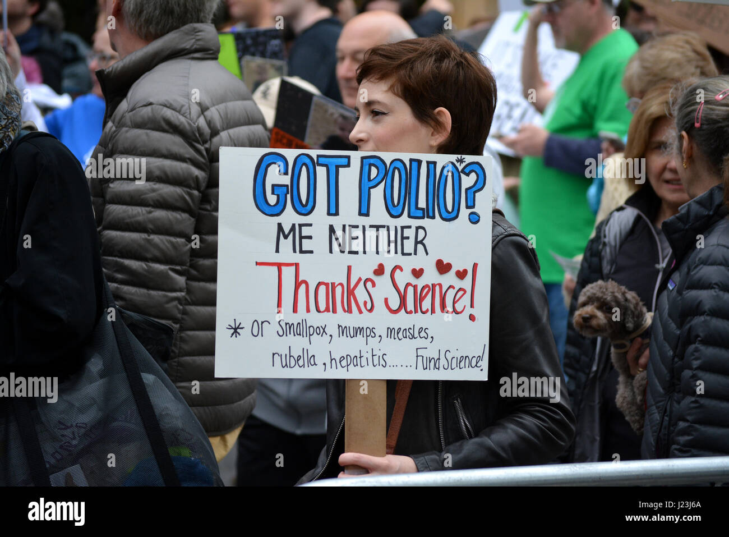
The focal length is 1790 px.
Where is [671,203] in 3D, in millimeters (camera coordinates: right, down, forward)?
(1240, -261, 7219)

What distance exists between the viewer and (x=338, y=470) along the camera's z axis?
470 centimetres

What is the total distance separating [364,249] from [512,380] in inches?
20.5

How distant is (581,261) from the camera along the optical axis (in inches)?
308

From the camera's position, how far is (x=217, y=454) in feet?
21.4

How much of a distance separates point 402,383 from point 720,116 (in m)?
1.69

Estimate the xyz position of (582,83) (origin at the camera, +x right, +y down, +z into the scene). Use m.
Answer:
(1.20, -1.02, 9.84)

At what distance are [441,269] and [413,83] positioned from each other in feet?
1.81

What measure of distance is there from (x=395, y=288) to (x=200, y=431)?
2.34 feet

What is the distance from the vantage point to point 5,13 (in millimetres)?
8156

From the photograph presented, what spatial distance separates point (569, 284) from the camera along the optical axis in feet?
29.0

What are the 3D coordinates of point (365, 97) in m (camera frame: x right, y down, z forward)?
(0.00, -0.45, 4.71)

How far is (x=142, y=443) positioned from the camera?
14.5 feet

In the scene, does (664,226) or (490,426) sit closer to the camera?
(490,426)

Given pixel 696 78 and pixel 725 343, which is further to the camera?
pixel 696 78

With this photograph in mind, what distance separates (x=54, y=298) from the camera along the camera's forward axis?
14.3ft

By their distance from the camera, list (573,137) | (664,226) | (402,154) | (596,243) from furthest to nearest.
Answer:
1. (573,137)
2. (596,243)
3. (664,226)
4. (402,154)

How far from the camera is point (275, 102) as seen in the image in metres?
9.35

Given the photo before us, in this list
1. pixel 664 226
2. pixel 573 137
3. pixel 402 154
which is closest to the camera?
pixel 402 154

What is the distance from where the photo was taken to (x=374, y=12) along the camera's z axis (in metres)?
9.41

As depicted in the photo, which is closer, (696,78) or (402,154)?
(402,154)

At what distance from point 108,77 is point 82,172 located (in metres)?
1.64

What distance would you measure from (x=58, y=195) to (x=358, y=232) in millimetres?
766
